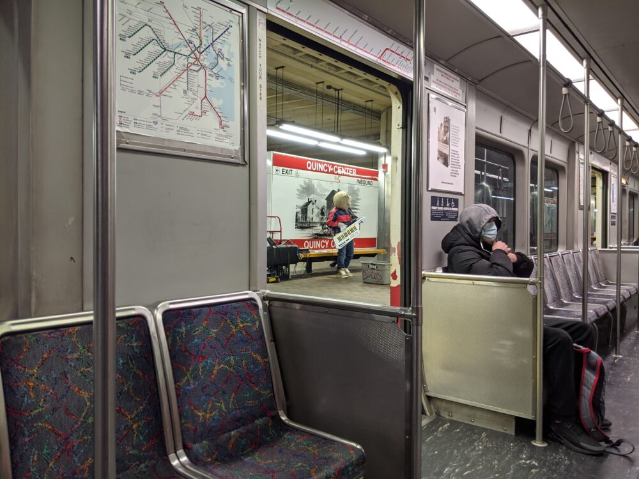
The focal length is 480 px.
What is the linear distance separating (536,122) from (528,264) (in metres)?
3.16

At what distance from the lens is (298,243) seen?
9930 millimetres

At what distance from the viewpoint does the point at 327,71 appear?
13.3ft

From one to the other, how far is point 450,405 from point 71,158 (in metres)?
2.76

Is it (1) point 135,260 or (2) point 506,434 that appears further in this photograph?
(2) point 506,434

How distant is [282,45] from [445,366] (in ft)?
7.79

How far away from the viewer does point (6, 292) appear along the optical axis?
1.48 metres

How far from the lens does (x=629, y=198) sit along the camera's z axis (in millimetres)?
12531

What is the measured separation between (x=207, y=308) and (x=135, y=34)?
3.60ft

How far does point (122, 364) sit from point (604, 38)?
412 centimetres

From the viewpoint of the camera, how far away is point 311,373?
6.47 ft

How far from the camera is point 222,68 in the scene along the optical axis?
215 cm

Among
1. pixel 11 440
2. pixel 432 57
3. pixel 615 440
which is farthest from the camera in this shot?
pixel 432 57

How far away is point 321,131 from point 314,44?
6.10 meters

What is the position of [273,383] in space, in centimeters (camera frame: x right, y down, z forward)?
(-19, 60, 199)

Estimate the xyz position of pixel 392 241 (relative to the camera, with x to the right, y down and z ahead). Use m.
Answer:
(0.62, 0.02, 4.01)

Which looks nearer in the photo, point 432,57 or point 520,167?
point 432,57

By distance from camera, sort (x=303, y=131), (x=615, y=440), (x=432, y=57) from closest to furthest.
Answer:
1. (x=615, y=440)
2. (x=432, y=57)
3. (x=303, y=131)

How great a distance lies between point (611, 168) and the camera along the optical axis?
931 centimetres

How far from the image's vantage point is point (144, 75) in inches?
73.2

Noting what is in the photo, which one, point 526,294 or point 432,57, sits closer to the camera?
point 526,294

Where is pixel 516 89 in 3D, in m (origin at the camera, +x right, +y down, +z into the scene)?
(1.99, -1.52, 4.81)

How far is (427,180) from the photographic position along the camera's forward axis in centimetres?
388
